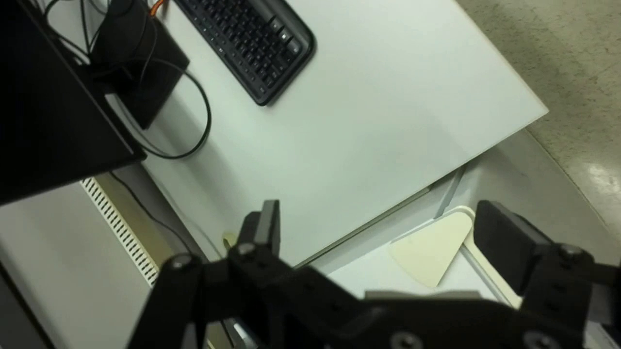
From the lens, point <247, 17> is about 635 mm away.
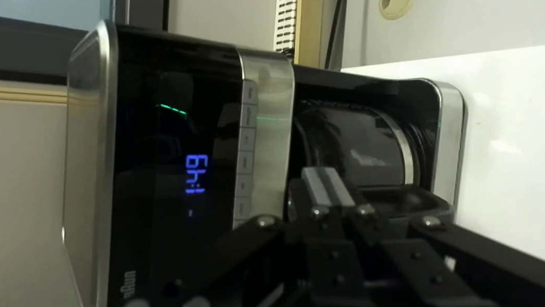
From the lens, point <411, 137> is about 388 mm away.
